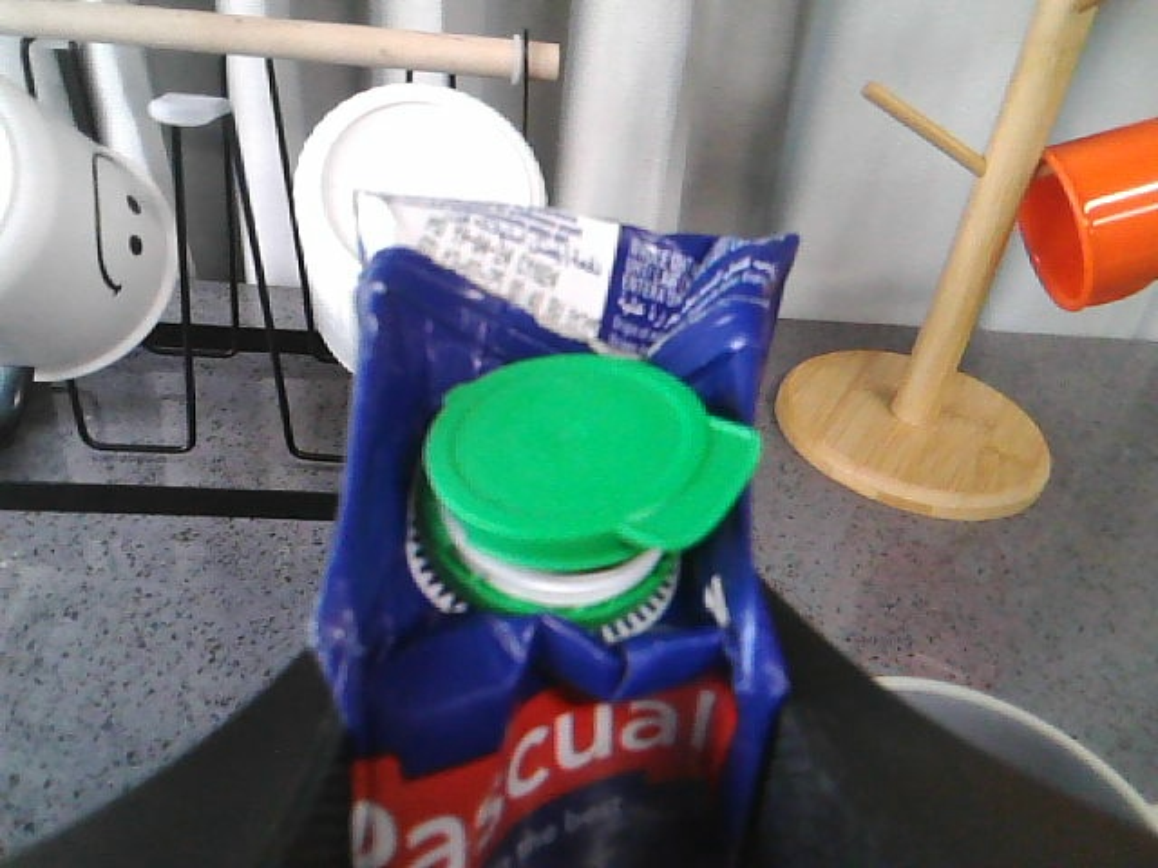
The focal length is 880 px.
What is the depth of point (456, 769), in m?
0.084
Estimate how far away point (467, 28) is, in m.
0.454
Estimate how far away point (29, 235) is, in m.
0.263
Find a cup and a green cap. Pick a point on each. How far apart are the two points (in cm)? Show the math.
Cup: at (1088, 216), depth ≈ 36.3 cm
Green cap: at (572, 460), depth ≈ 8.6 cm
Difference across the image ≈ 22.2 cm
Depth difference = 36.3 - 8.6 = 27.7 cm
Distance = sqrt(difference across the image^2 + depth difference^2) = sqrt(22.2^2 + 27.7^2) = 35.5 cm
